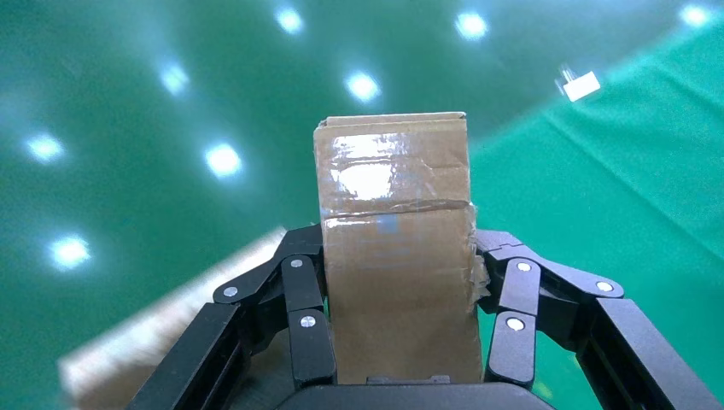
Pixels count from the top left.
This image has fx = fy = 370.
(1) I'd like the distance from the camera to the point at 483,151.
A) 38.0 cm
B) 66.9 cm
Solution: B)
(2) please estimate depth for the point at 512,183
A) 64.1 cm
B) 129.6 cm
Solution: A)
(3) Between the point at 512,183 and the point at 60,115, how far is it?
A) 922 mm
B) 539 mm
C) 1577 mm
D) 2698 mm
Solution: A)
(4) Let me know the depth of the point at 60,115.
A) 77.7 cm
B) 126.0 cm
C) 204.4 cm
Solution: A)
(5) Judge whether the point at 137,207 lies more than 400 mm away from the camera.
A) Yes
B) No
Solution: A)
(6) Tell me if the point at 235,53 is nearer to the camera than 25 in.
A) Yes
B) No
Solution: B)
